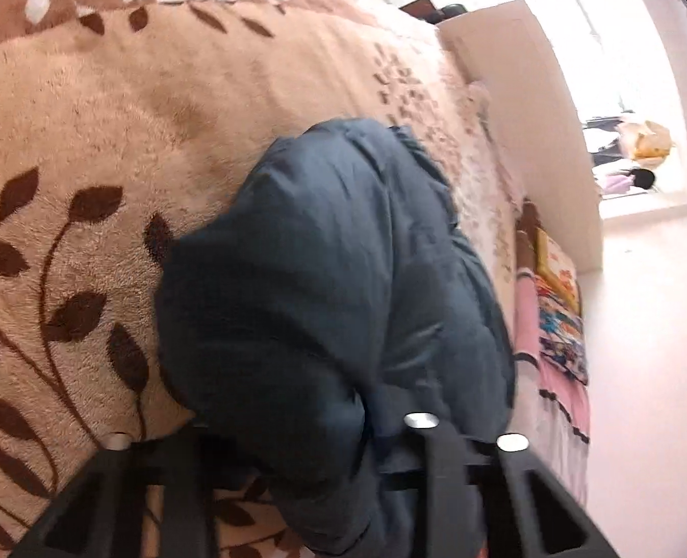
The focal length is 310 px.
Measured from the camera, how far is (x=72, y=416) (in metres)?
0.08

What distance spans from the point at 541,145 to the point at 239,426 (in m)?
1.91

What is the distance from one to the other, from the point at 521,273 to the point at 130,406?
4.188ft

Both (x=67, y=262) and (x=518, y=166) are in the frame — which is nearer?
(x=67, y=262)

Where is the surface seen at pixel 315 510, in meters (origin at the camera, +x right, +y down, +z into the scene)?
(-0.007, 0.074, 0.079)

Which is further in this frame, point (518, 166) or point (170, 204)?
point (518, 166)

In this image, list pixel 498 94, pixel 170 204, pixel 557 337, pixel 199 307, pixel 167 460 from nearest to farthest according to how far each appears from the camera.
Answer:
1. pixel 167 460
2. pixel 199 307
3. pixel 170 204
4. pixel 557 337
5. pixel 498 94

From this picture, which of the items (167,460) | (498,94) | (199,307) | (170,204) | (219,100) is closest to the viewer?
(167,460)

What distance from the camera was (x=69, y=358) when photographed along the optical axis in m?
0.08

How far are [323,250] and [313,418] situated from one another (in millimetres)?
50

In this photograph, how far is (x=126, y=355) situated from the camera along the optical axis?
10.3 cm

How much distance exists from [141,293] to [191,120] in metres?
0.10

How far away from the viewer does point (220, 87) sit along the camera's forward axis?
0.519 ft

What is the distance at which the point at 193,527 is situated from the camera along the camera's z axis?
0.133 ft

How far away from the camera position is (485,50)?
1207mm

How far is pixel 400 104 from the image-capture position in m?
0.40

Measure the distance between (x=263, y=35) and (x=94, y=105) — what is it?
167mm

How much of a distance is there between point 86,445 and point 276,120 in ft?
0.72

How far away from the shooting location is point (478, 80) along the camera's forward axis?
1315mm

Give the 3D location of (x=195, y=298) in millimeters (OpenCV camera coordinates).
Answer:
(-42, 5, 82)

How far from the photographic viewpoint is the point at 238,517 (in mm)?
124

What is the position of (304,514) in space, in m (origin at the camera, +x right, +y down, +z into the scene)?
(-0.011, 0.077, 0.080)

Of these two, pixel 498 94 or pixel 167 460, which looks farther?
pixel 498 94
